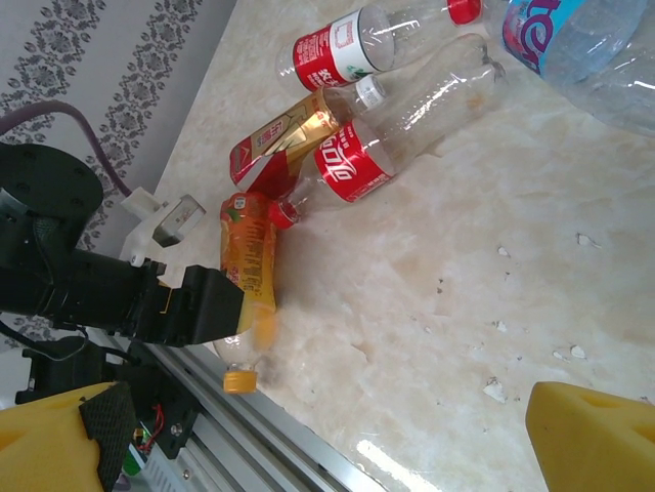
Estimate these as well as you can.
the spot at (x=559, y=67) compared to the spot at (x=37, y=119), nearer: spot at (x=559, y=67)
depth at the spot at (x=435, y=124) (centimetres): 35
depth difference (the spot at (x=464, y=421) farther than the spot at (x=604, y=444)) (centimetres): 21
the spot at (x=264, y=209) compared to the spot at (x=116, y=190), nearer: spot at (x=264, y=209)
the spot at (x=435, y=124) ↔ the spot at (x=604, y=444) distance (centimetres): 32
